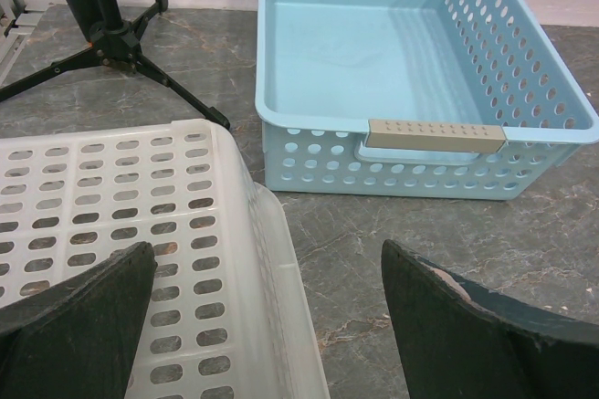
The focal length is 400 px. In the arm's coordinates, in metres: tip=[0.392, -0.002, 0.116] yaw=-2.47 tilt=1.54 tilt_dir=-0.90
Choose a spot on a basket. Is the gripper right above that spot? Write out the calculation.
Basket: at (420, 99)
Spot straight below the gripper: (266, 257)
Gap right in the image ≈ 0.142 m
Gap up in the image ≈ 0.218 m
Image right, in the arm's axes = (cos(yaw), sin(yaw)) = (cos(-2.47), sin(-2.47)) = (-0.783, -0.622)
Image up, in the arm's axes = (-sin(yaw), cos(yaw)) = (0.622, -0.783)
Move = gap right · image right + gap up · image up = 0.142 · (-0.783, -0.622) + 0.218 · (0.622, -0.783) = (0.024, -0.259) m
New position = tip + move = (0.392, -0.002) + (0.024, -0.259) = (0.416, -0.261) m
Distance to move = √(0.024² + (-0.259)²) = 0.260 m
Lined up (within 0.02 m)? 0.260 ≥ 0.02, so no
